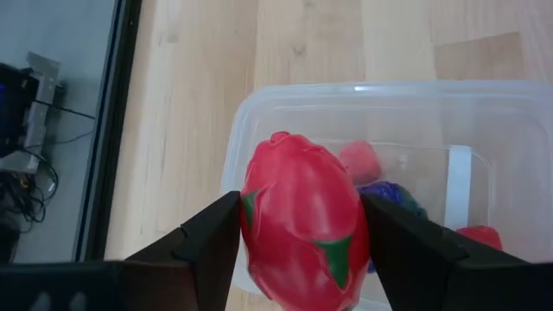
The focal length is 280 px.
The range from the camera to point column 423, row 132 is 181mm.
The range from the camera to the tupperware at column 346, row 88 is 175mm.
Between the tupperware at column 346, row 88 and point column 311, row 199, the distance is 111mm.
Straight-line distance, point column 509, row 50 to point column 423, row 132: 73mm.
